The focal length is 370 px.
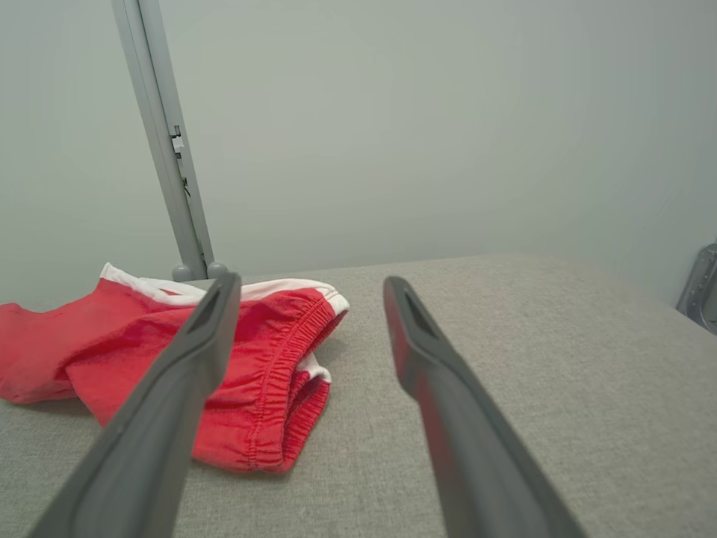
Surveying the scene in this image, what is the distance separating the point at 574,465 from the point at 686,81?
71.2cm

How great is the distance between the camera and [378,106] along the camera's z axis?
584mm

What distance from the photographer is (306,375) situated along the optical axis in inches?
8.63

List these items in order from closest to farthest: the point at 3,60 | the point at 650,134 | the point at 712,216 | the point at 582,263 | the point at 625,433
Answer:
the point at 625,433
the point at 582,263
the point at 3,60
the point at 650,134
the point at 712,216

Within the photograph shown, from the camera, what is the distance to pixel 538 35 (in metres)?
0.56

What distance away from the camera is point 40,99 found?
50.5cm

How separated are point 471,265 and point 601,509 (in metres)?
0.27

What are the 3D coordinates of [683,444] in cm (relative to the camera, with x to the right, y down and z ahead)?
(18.5, 10.0, 21.9)

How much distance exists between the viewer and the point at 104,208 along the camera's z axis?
23.62 inches

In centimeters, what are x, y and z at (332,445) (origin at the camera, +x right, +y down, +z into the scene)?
(-1.5, 10.2, 20.9)

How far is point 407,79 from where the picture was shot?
1.871 feet

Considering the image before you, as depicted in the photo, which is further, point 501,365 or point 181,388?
point 501,365

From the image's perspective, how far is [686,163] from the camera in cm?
68.7

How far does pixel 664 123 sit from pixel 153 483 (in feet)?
2.80

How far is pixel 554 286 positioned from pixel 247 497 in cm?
33.0

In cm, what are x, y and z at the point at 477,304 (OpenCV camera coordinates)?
(10.6, 3.2, 34.3)

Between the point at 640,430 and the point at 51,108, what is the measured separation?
2.620 ft

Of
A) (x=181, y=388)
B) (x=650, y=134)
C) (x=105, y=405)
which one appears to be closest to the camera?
(x=181, y=388)

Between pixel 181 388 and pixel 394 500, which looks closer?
pixel 181 388

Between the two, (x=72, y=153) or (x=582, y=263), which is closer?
(x=582, y=263)

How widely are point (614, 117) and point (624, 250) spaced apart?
0.888 feet

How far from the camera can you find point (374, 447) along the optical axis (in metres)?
0.21

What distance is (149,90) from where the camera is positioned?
0.53m
